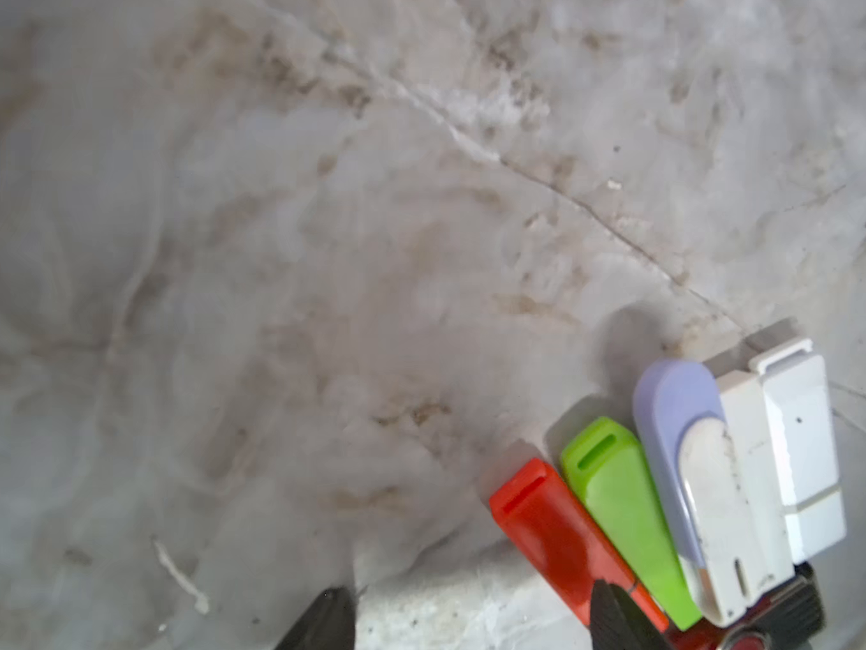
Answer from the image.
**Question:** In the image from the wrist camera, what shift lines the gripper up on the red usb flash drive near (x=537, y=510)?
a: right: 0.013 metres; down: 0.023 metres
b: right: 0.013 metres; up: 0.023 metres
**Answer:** b: right: 0.013 metres; up: 0.023 metres

